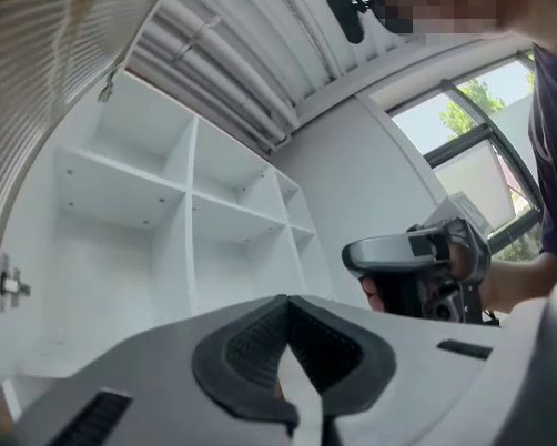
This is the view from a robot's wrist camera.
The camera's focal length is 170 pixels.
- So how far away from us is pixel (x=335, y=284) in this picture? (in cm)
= 104.8
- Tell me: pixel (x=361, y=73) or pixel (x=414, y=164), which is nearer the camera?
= pixel (x=414, y=164)
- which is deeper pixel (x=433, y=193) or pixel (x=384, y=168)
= pixel (x=384, y=168)
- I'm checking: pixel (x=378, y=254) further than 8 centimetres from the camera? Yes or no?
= Yes.
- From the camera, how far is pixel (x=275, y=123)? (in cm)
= 133.6
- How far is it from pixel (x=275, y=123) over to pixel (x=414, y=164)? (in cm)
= 114.8
